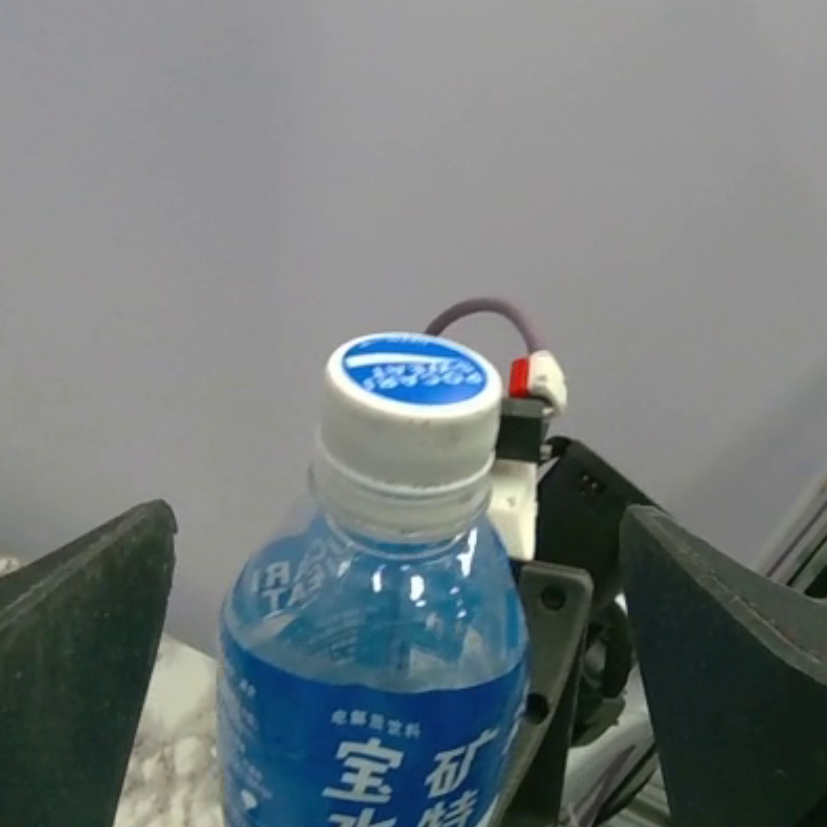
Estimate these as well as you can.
Determine the 3D coordinates of the bottle in the camera frame, defined as x right, y down, z forward, and express them in m.
=> -0.010, 0.045, 0.138
